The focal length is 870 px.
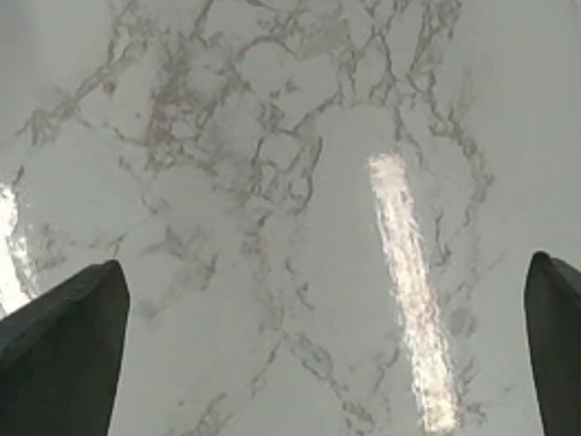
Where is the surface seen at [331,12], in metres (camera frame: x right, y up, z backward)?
(0.017, 0.085, -0.353)

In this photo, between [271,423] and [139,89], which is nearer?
[139,89]

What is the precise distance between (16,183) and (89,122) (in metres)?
0.037

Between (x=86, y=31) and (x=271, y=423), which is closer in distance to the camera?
(x=86, y=31)

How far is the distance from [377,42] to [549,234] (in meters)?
0.114

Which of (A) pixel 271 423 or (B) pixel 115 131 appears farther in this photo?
(A) pixel 271 423

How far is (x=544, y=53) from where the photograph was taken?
0.369 metres

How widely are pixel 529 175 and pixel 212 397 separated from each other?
0.543 feet

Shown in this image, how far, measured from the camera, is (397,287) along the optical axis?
37.0 centimetres

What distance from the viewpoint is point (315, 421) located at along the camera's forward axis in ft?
1.214

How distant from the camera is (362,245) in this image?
0.365 metres

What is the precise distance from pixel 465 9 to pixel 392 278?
0.119 metres

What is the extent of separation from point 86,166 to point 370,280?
12.6cm

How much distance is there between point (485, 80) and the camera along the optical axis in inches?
14.43

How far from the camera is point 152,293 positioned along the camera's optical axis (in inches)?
13.92

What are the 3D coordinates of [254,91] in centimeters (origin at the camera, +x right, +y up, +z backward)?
(-1.4, 5.2, -35.1)

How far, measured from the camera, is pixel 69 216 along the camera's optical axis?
34.5 cm

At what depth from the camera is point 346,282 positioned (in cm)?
36.6

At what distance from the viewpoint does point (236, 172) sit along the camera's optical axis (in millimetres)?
354

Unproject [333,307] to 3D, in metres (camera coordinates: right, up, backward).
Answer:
(0.018, -0.037, -0.366)

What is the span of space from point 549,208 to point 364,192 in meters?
0.085
